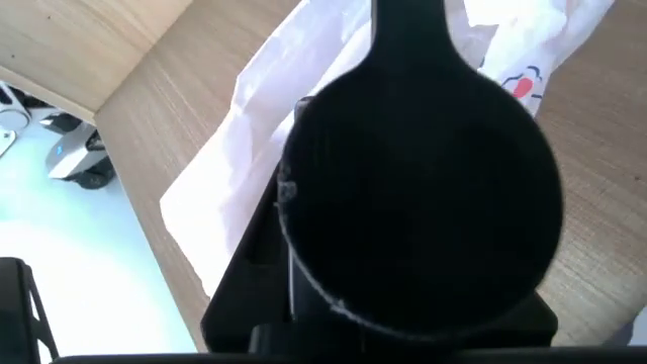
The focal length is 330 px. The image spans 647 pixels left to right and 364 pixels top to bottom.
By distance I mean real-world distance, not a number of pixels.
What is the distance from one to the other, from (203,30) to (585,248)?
0.456 m

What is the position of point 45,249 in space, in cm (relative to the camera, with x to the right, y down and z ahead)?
(-130.6, 33.1, 155.3)

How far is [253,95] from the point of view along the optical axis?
304 mm

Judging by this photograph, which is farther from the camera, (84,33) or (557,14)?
(84,33)

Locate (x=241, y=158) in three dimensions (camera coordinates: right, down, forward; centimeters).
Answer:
(-6.9, -1.8, 28.2)

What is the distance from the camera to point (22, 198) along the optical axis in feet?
5.908

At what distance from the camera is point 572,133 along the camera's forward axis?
8.53 inches

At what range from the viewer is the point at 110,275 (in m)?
1.330

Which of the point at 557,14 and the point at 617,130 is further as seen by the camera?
the point at 617,130

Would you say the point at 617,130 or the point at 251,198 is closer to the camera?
the point at 617,130

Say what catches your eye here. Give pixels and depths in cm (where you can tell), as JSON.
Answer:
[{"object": "dark pack", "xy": [425, 202]}, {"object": "bag", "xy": [253, 142], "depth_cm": 29.4}]

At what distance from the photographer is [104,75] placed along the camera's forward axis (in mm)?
476

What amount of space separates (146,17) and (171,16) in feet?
0.110

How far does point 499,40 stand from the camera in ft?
0.606

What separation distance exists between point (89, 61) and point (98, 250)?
4.061ft

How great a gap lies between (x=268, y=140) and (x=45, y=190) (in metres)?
2.026

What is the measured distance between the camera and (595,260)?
0.613 ft

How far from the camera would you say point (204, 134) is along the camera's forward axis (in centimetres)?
36.0
